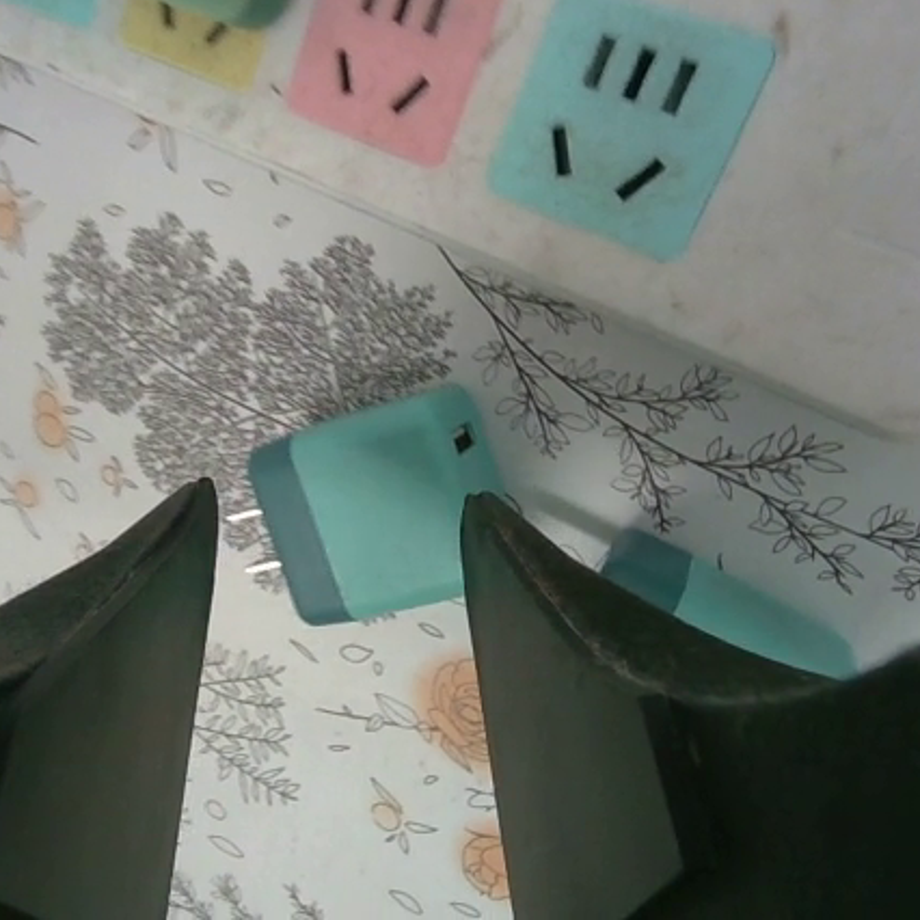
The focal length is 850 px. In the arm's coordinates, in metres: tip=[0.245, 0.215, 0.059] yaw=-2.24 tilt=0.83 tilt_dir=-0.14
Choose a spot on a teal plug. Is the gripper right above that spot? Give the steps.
Teal plug: pixel (376, 499)
Going straight down, the gripper lands at: (385, 482)
Offset right in the picture: about -0.001 m
Offset up in the picture: about -0.003 m
Picture right, in the arm's axes = (cos(yaw), sin(yaw)) = (cos(-2.24), sin(-2.24)) = (-0.620, -0.784)
Picture up, in the arm's axes = (-sin(yaw), cos(yaw)) = (0.784, -0.620)
Move = offset right * picture right + offset up * picture up = -0.001 * (-0.620, -0.784) + (-0.003) * (0.784, -0.620) = (-0.002, 0.003) m
Target = tip + move = (0.245, 0.215) + (-0.002, 0.003) = (0.243, 0.218) m
Length of the move = sqrt((-0.002)^2 + 0.003^2) = 0.004 m
Lined up (within 0.02 m)? 0.004 < 0.02, so yes
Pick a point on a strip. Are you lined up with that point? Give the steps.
Strip: pixel (860, 208)
Going straight down, the gripper lands at: (385, 482)
Offset right in the picture: about 0.076 m
Offset up in the picture: about 0.051 m
Picture right, in the arm's axes = (cos(yaw), sin(yaw)) = (cos(-2.24), sin(-2.24)) = (-0.620, -0.784)
Picture up, in the arm's axes = (-sin(yaw), cos(yaw)) = (0.784, -0.620)
Move = offset right * picture right + offset up * picture up = 0.076 * (-0.620, -0.784) + 0.051 * (0.784, -0.620) = (-0.007, -0.091) m
Target = tip + move = (0.245, 0.215) + (-0.007, -0.091) = (0.238, 0.124) m
Length of the move = sqrt((-0.007)^2 + (-0.091)^2) = 0.091 m
Lined up (within 0.02 m)? 0.091 >= 0.02, so no
